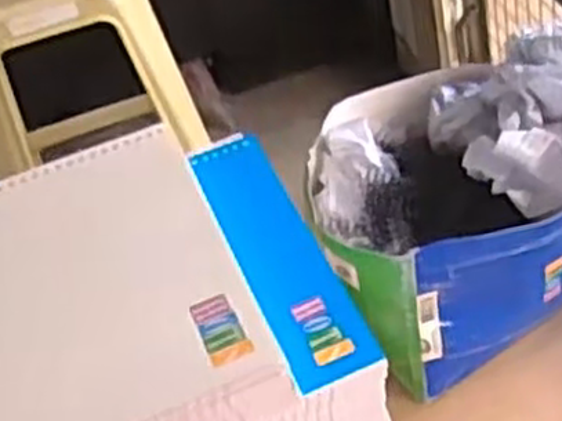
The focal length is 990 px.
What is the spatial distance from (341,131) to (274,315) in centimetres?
29.0

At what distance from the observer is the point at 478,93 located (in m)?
0.770

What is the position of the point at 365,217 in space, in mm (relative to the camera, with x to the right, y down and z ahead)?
(63, 5, 740)

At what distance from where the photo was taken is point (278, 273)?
0.531 meters

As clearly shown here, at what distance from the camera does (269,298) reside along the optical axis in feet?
1.693

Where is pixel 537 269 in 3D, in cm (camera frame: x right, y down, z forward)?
(18.0, 4.2, 68.2)

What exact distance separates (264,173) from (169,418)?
7.25 inches

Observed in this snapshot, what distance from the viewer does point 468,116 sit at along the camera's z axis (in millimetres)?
767

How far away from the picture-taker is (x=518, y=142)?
2.229 feet

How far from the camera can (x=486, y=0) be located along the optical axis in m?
2.208

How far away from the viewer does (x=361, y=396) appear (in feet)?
1.600

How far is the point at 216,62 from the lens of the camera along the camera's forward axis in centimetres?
289.7

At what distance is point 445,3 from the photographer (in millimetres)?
2395

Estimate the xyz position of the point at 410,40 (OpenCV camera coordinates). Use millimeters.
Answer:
(357, -470, 2727)
